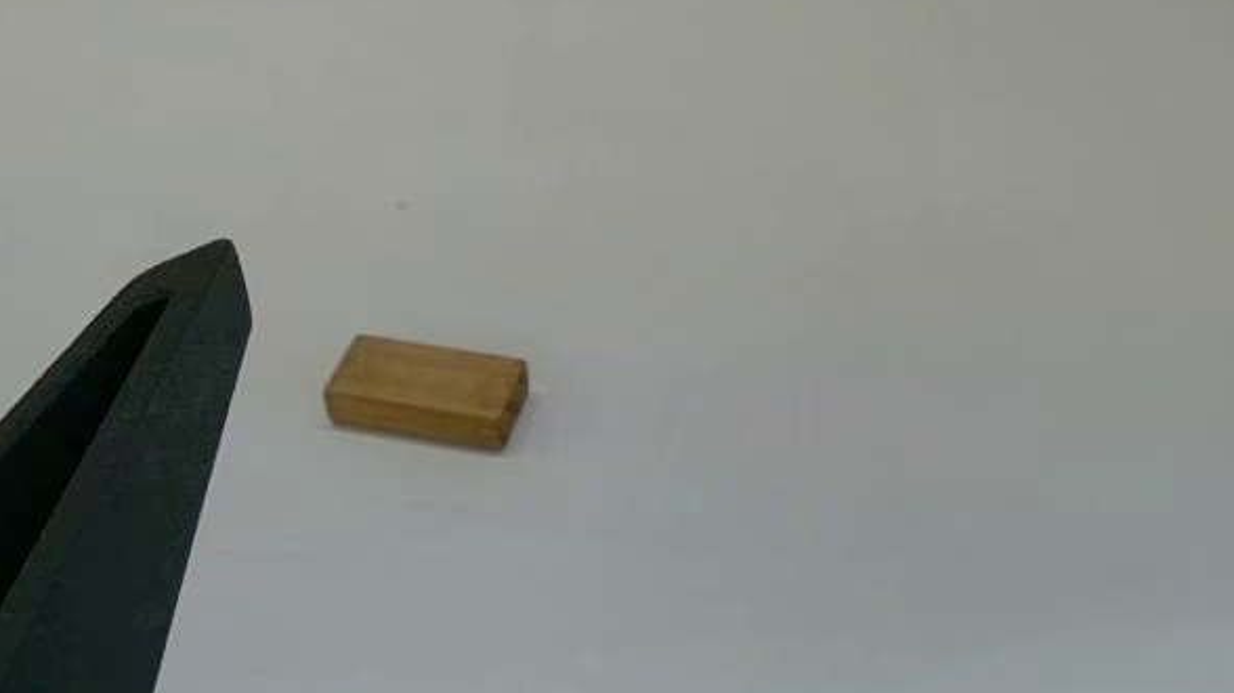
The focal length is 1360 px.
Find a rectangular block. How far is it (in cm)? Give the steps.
Position in the image: (435, 393)
Opposite edges: (333, 377), (521, 406)
Span in pixels = √((521 - 333)² + (406 - 377)²) = 190 px
Actual span ≈ 6.0 cm
Distance from the camera = focal length · actual span / span in pixels = 1360 · 6.0 / 190 = 42.9 cm
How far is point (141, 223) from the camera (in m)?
0.51
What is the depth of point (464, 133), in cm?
55.0
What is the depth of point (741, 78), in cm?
58.3
